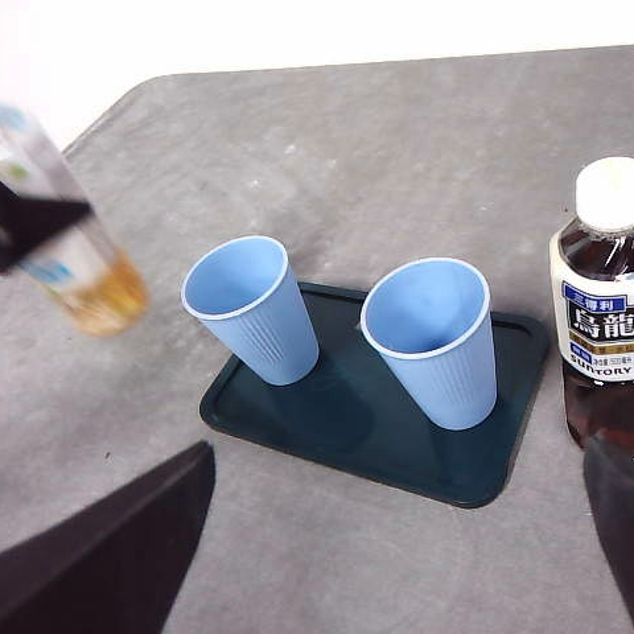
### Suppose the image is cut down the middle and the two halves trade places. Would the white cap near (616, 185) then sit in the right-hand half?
no

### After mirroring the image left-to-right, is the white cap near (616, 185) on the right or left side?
left

